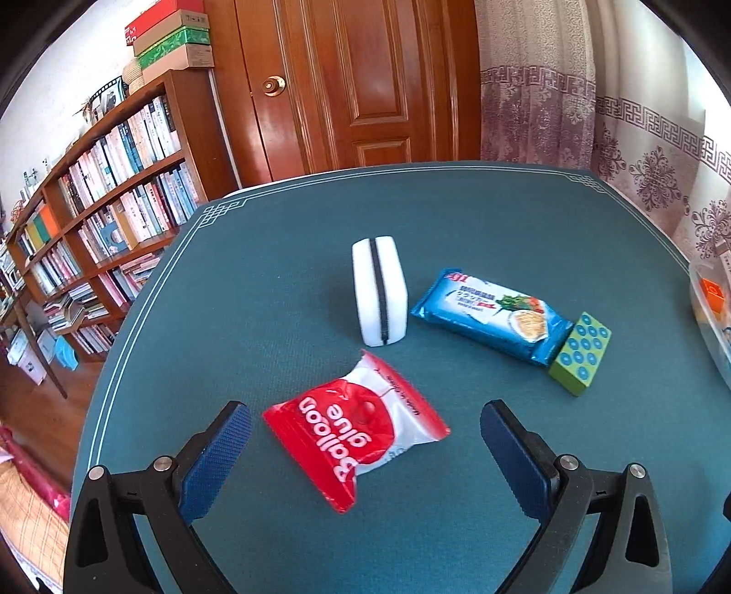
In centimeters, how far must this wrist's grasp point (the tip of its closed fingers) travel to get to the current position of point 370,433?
1.9

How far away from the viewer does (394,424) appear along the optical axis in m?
0.126

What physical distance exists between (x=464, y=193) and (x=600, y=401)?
28.5 cm

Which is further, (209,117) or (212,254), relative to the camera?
(209,117)

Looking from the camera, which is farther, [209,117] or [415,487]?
[209,117]

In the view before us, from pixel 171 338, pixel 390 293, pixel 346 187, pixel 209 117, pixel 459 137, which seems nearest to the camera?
pixel 390 293

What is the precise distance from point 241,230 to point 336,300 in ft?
0.643

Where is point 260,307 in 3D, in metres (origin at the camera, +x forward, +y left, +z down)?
(0.222, 0.090, -0.012)

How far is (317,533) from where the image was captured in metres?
0.112

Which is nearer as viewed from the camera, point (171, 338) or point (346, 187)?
point (171, 338)

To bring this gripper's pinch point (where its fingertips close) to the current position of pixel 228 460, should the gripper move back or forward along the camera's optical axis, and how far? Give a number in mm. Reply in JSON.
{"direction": "back", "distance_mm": 45}

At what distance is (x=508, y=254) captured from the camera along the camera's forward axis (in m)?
0.233

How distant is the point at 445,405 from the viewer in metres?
0.153

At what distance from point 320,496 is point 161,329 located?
0.708ft

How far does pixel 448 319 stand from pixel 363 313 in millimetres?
52

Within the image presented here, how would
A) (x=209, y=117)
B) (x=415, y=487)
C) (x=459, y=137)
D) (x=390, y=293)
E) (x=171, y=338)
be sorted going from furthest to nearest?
(x=459, y=137) > (x=209, y=117) > (x=171, y=338) > (x=390, y=293) > (x=415, y=487)

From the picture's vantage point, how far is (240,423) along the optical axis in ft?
0.326

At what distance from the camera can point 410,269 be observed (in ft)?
0.758

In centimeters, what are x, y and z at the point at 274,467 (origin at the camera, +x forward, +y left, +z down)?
(13.7, 5.2, 8.2)

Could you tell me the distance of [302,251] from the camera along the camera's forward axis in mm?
266

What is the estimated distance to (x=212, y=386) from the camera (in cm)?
17.6

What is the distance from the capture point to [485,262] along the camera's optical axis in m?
0.229

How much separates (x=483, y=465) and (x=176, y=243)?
0.442m

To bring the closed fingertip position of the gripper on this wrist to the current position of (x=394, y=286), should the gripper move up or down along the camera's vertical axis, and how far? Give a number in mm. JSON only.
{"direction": "up", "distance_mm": 54}

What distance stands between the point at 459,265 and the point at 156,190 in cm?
97.7

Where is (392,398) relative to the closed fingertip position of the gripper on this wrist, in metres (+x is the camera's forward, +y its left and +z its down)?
(0.002, -0.012, 0.003)

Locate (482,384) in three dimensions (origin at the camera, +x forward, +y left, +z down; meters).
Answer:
(0.157, -0.069, 0.038)
